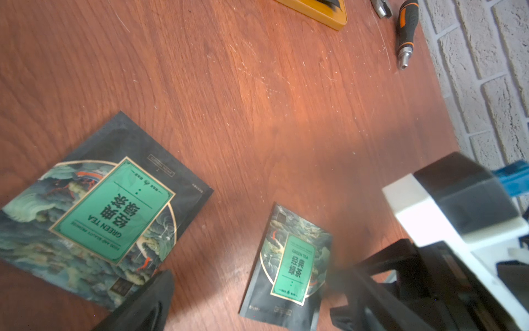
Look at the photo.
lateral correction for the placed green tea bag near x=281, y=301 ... 0.019 metres right.
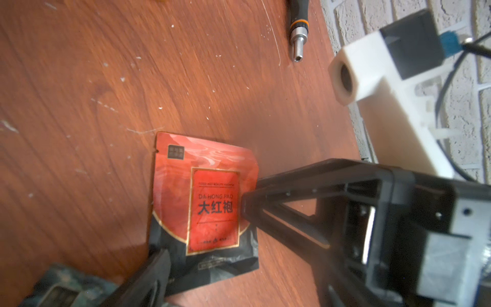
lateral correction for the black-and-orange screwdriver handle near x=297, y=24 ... 0.073 metres right.
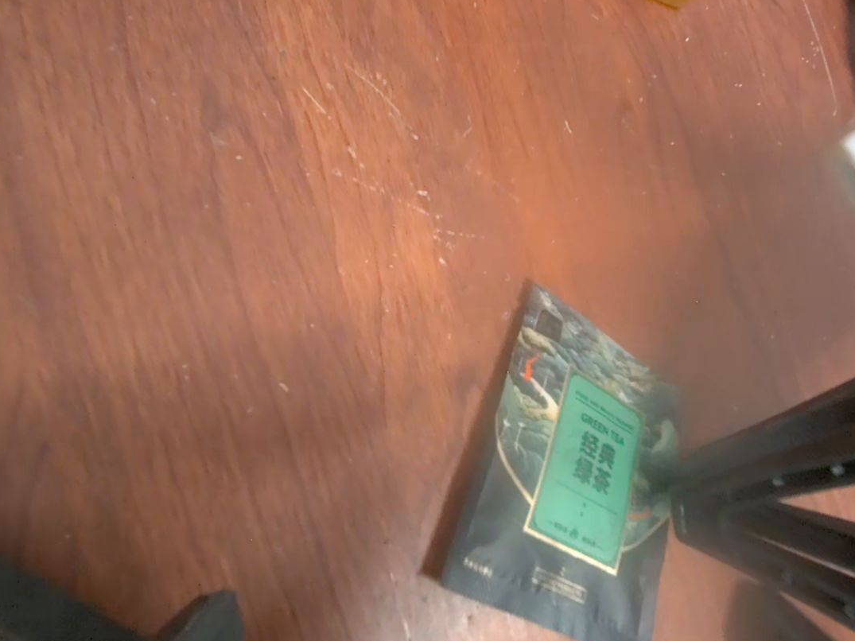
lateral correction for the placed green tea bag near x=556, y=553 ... 0.020 metres right.
